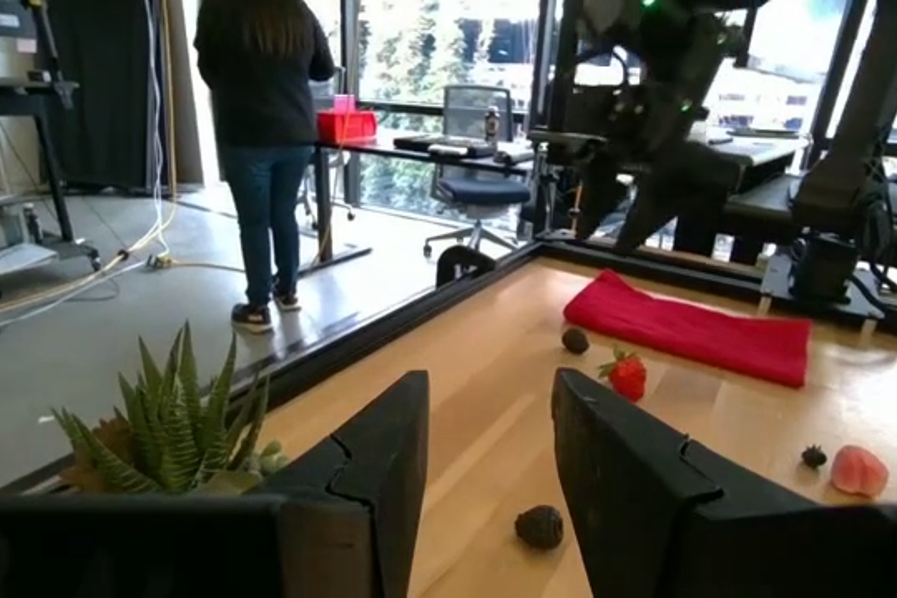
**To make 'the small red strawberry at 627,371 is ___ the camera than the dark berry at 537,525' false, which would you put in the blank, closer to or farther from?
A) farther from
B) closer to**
B

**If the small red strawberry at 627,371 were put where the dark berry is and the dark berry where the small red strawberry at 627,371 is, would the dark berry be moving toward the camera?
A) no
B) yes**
A

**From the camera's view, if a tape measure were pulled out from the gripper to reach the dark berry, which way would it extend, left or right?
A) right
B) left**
A

